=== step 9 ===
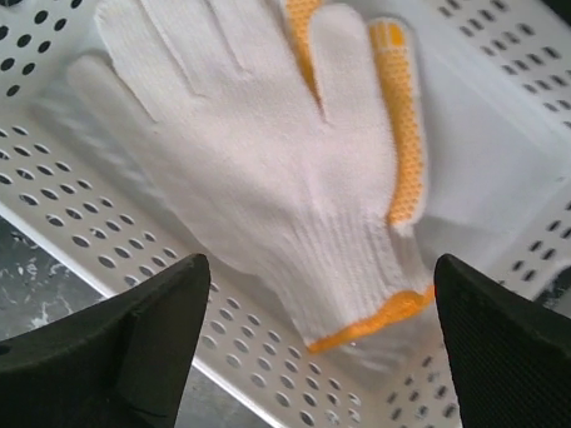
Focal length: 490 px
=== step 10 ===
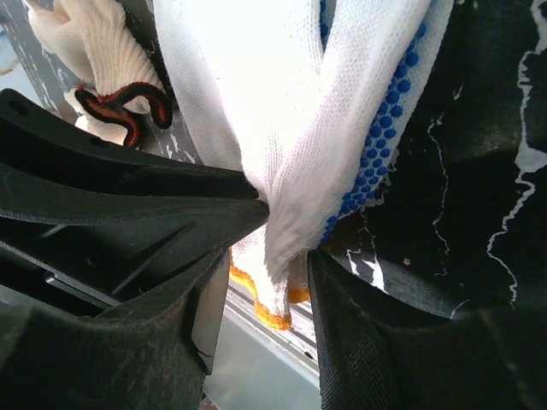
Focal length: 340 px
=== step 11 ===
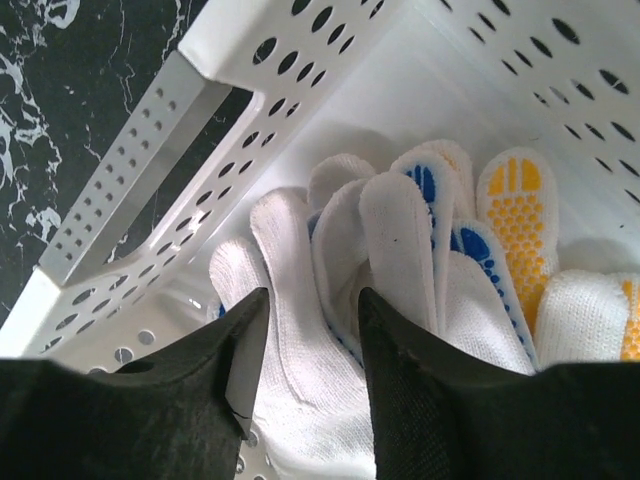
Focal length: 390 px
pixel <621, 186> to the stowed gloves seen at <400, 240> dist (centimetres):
7.9
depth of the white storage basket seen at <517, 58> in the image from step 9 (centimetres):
22.5
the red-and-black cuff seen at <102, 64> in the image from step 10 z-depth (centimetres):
20.0
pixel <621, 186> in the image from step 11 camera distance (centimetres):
13.2
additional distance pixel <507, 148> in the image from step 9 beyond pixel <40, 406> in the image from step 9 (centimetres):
20.4
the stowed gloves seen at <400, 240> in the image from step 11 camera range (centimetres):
12.6
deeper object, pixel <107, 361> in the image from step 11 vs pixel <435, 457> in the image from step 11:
pixel <107, 361> in the image from step 11
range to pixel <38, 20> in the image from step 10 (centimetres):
25.0
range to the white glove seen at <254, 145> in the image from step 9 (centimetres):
26.9
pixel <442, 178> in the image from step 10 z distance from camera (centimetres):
10.6
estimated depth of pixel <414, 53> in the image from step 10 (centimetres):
8.9
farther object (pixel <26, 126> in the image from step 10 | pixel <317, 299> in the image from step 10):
pixel <26, 126> in the image from step 10
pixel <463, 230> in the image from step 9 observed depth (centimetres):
27.9
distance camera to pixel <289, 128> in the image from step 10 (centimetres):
12.3
